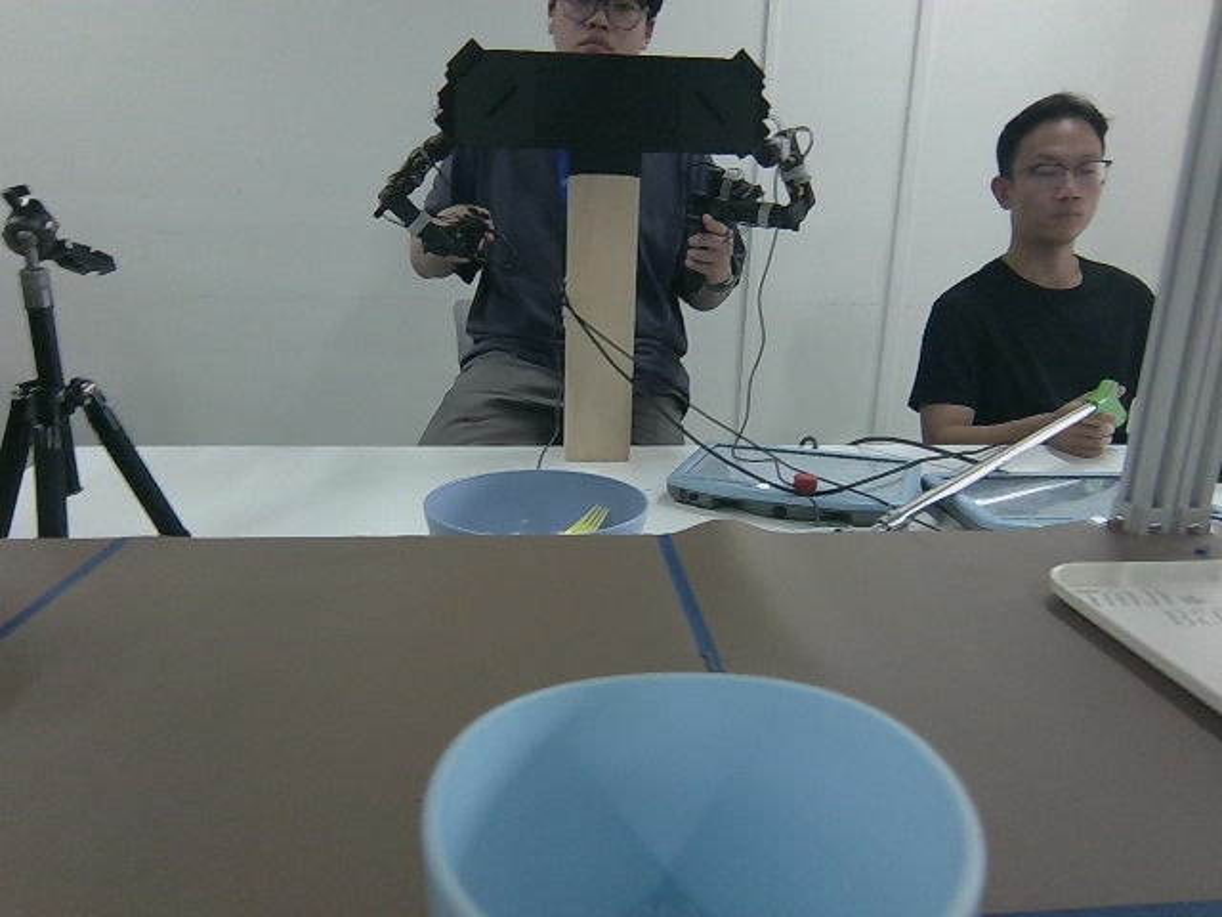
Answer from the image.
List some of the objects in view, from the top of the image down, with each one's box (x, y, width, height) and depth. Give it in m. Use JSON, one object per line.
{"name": "eyeglasses", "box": [1022, 159, 91, 28], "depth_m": 1.597}
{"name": "wooden post", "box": [563, 174, 77, 288], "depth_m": 1.201}
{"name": "black tripod", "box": [0, 185, 189, 352], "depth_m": 0.751}
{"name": "light blue bowl", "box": [424, 470, 223, 65], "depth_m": 0.843}
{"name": "red button", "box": [792, 472, 27, 25], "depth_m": 1.034}
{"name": "yellow fork", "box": [563, 504, 46, 31], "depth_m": 0.836}
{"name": "white tray", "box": [1050, 560, 172, 153], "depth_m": 0.556}

